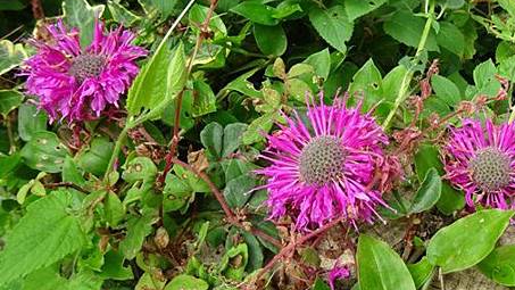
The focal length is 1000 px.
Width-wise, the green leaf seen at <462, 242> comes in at 0.8 inches.
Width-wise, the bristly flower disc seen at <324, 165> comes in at 2.4 inches.
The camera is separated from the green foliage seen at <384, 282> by 17.0 inches.
